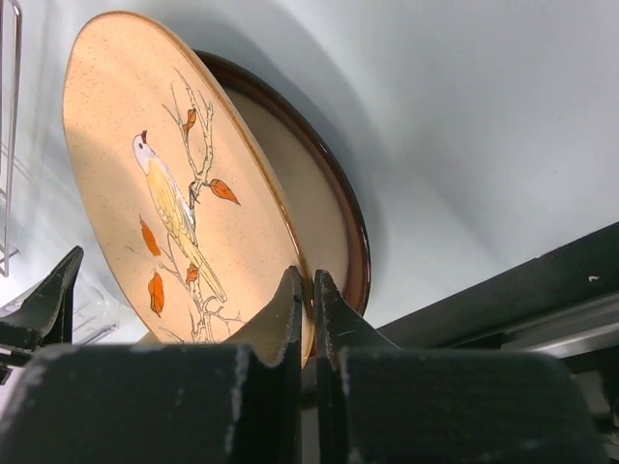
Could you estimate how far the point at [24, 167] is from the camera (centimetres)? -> 34 centimetres
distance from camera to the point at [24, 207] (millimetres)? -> 372 millimetres
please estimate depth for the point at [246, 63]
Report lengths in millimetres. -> 188 millimetres
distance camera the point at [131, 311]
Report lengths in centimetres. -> 37 centimetres
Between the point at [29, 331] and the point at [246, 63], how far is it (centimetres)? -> 19 centimetres
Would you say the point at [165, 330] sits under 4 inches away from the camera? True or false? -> false
